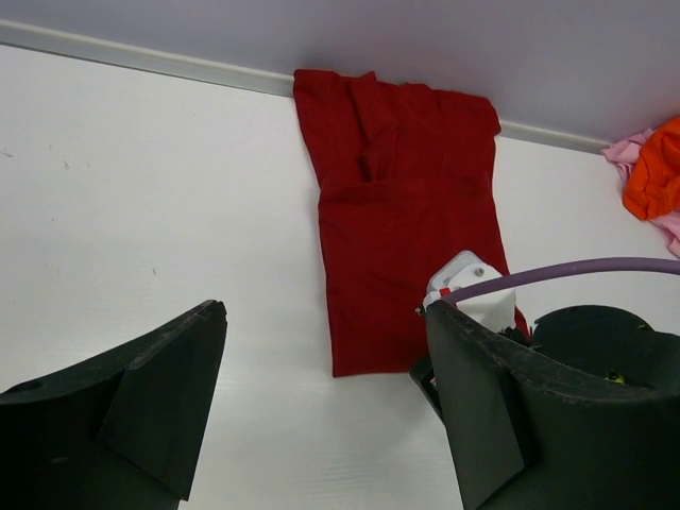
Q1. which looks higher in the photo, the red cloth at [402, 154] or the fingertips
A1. The red cloth at [402, 154].

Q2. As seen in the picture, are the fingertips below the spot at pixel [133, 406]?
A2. No.

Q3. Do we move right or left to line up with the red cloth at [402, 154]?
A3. Right.

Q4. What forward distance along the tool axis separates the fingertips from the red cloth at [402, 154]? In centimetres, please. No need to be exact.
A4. ~35 cm.

